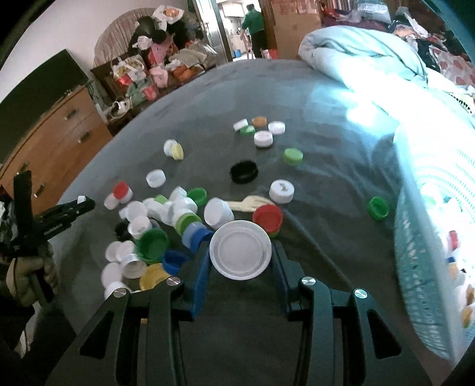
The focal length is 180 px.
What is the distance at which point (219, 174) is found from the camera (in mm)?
277

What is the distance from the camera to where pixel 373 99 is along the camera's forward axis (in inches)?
14.50

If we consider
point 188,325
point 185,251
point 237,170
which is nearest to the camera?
point 188,325

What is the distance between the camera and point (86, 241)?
232mm

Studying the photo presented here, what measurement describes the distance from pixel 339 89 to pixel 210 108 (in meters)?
0.42

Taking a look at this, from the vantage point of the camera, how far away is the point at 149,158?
0.35 meters

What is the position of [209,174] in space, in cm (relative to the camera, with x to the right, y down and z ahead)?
(-4.4, -4.0, 28.2)

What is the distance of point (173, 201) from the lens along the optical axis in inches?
8.74

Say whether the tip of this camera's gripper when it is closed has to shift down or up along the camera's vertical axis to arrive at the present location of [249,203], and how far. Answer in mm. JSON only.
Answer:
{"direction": "up", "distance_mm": 33}

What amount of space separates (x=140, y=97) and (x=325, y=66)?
128.0 centimetres

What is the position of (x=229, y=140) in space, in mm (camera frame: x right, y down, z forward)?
(-18, -116, 337)

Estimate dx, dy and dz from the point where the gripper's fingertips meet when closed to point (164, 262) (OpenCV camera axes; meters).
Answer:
(-0.074, 0.026, 0.036)

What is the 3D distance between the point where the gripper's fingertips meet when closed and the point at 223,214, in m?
0.07

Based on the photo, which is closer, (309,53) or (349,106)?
(349,106)

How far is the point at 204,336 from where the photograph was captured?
0.13 meters

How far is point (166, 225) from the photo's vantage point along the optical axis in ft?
0.72

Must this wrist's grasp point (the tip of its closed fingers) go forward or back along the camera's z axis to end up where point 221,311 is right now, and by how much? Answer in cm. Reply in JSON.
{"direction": "forward", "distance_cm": 2.1}

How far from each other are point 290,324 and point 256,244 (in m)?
0.10

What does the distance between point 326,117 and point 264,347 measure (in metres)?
0.43

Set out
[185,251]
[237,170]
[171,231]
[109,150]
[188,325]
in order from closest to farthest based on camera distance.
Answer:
[188,325], [185,251], [171,231], [237,170], [109,150]

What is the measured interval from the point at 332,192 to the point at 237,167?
0.14 metres

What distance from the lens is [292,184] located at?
0.784 ft

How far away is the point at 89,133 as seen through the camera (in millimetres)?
807

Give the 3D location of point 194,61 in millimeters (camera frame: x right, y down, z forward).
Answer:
(-395, -1279, 1283)

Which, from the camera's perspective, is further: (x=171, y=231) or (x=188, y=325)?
(x=171, y=231)

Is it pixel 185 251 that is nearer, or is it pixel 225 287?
pixel 225 287

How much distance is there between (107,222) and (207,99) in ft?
1.50
